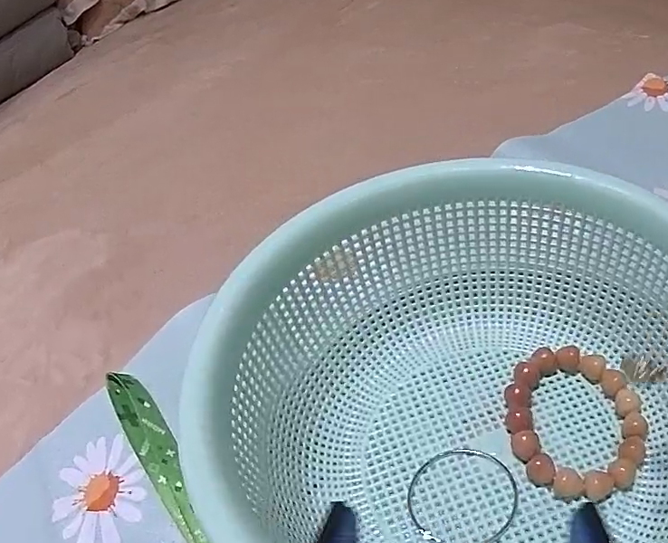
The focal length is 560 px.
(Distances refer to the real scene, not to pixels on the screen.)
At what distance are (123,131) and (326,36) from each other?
25.0 centimetres

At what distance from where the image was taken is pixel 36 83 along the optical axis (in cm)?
98.5

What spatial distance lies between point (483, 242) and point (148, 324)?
196 mm

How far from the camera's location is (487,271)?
26.1 centimetres

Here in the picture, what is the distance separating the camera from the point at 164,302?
1.085 ft

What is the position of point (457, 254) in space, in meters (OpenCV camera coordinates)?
(0.058, -0.008, 0.259)

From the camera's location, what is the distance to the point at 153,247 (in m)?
0.38

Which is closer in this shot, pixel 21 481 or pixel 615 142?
pixel 21 481

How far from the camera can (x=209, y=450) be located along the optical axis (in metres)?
0.16

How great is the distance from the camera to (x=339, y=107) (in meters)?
0.47

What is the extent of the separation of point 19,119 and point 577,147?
0.86 m

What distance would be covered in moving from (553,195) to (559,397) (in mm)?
90

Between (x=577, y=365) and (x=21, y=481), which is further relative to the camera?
(x=21, y=481)

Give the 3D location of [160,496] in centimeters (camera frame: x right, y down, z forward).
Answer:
(-8.3, 9.6, 23.1)

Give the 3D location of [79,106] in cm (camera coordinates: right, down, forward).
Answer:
(-36.9, -24.4, 71.4)

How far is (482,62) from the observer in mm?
480

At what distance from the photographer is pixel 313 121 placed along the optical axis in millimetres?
457

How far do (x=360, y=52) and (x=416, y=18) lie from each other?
11.3 cm

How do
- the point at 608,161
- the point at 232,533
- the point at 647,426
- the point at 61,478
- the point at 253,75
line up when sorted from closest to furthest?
the point at 232,533, the point at 647,426, the point at 61,478, the point at 608,161, the point at 253,75

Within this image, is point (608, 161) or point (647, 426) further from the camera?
point (608, 161)

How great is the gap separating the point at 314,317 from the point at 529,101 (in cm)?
28.0

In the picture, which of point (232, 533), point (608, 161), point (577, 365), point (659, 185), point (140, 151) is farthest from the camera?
point (140, 151)

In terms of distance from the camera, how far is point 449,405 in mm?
236
